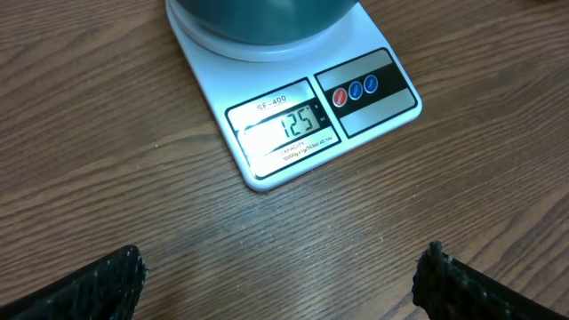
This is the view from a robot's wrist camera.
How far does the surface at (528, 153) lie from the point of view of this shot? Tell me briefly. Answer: Roughly 23.9 cm from the viewpoint.
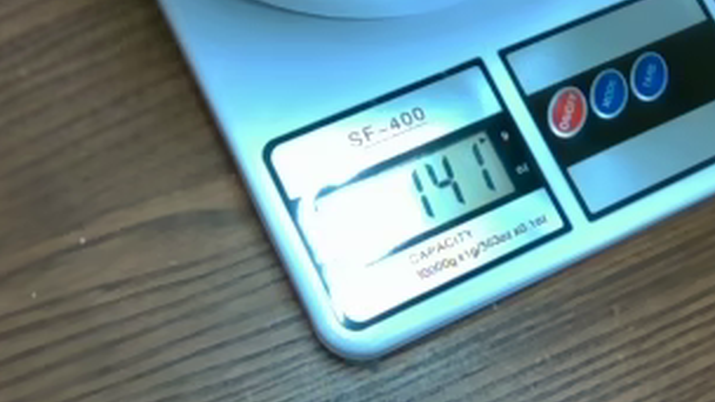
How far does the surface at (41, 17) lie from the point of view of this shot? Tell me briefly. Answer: Roughly 24.9 cm from the viewpoint.
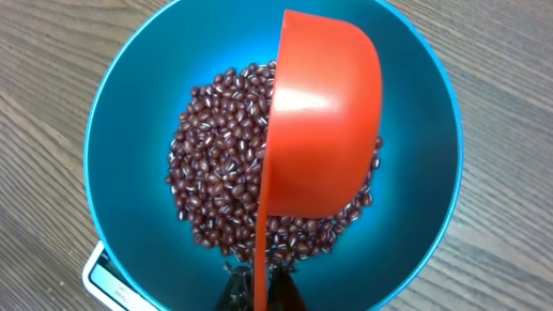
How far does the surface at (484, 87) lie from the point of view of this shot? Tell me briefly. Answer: Roughly 24.9 cm from the viewpoint.
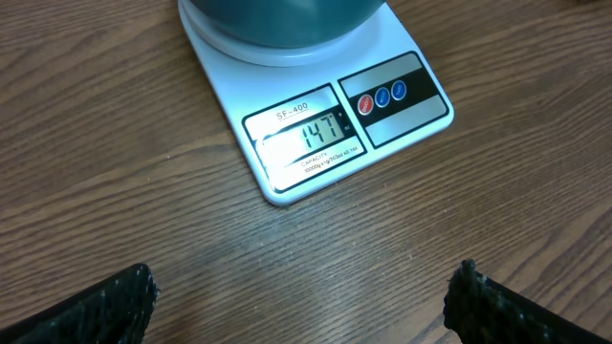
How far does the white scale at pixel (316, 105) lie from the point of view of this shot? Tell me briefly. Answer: Roughly 21.2 cm from the viewpoint.
